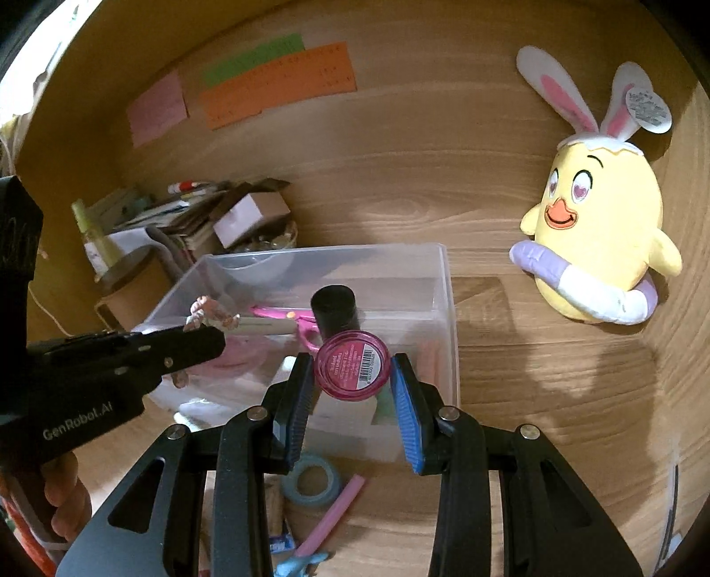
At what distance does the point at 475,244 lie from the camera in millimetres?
322

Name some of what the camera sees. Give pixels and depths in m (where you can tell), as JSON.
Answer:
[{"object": "pale blue tape roll", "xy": [313, 480], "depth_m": 0.156}, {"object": "black cylinder", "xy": [334, 311], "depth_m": 0.150}, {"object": "pink stick", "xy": [333, 515], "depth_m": 0.127}, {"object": "clear bin", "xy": [446, 311]}, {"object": "desk", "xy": [444, 187], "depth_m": 0.288}, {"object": "plush chick", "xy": [599, 240]}]

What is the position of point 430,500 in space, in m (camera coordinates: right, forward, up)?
(0.051, 0.132, -0.129)

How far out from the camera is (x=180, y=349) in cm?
11.4

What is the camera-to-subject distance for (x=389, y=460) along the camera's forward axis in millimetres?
155

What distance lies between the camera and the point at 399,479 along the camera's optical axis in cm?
14.8

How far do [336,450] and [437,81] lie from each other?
34.1 cm

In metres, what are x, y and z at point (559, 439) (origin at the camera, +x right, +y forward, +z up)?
(0.151, 0.134, -0.104)

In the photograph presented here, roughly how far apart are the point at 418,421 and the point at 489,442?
24mm

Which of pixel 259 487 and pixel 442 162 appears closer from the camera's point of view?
pixel 259 487

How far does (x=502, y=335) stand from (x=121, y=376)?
0.269 metres

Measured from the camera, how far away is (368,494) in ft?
0.470

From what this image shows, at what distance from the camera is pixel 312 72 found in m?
0.228

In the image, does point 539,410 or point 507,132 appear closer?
point 539,410

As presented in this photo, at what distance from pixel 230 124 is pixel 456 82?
0.911ft

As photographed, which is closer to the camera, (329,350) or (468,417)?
(468,417)

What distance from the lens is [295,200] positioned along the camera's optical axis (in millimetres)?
340

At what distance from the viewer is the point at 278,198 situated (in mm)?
328
